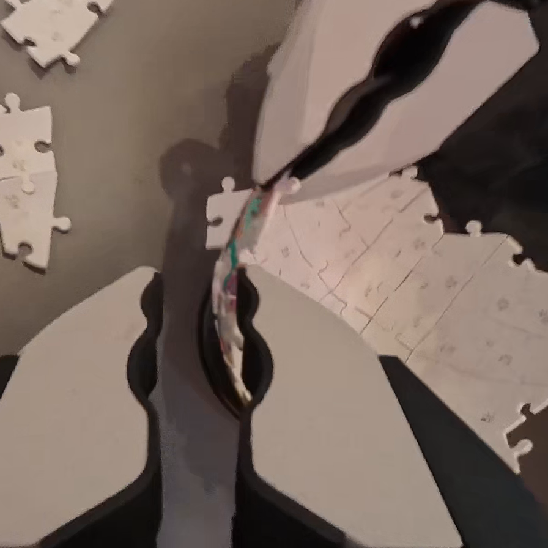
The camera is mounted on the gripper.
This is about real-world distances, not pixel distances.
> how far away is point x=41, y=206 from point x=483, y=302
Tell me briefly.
Estimated: 18.9 centimeters.
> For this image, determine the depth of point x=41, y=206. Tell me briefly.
Somewhere near 18.9 centimeters.
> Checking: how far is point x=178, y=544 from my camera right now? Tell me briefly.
Around 18.9 centimeters.
